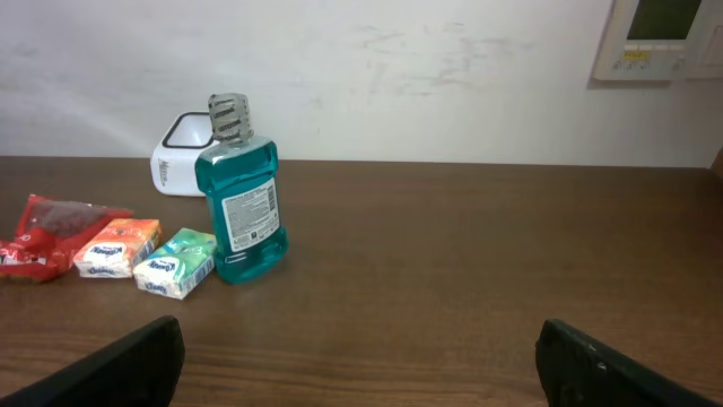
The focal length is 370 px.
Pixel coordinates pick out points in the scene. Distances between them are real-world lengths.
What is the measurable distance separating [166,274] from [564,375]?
0.34m

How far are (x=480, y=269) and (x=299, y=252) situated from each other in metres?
0.20

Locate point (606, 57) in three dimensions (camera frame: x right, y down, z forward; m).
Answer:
(0.363, -0.213, 0.532)

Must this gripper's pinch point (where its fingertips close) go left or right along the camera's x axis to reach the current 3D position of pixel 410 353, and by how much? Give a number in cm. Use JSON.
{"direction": "right", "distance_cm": 4.2}

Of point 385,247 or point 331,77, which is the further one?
point 331,77

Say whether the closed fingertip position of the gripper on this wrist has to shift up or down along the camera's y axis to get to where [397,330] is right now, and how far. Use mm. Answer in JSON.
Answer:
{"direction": "down", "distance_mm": 74}

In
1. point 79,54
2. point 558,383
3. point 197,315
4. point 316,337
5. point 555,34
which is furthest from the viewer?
point 79,54

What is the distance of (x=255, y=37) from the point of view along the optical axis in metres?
0.54

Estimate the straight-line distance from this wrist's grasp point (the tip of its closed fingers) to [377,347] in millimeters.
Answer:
219

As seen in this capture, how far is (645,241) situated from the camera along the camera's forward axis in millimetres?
428

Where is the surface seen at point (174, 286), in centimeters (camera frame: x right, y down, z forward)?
(-16.8, 7.7, 33.4)

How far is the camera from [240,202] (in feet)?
1.07

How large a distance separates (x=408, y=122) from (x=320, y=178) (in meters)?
0.17

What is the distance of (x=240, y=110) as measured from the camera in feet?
1.01

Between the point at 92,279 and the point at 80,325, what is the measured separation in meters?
0.07

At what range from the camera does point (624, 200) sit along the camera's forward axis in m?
0.52

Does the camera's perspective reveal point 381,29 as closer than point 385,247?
No

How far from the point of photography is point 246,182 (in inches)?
12.75

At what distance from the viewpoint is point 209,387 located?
10.47 inches

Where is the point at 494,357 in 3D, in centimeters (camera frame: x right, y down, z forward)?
(10.7, 12.3, 28.8)

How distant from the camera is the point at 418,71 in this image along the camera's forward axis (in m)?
0.56

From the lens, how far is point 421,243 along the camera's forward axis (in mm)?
424

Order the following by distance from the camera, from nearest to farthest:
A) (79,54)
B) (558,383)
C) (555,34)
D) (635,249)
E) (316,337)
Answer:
(558,383) → (316,337) → (635,249) → (555,34) → (79,54)

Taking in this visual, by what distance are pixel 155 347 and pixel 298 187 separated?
472mm

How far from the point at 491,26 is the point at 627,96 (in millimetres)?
245

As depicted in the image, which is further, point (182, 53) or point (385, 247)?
point (182, 53)

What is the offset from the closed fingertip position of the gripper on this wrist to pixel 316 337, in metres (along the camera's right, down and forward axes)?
(-0.034, 0.078, 0.211)
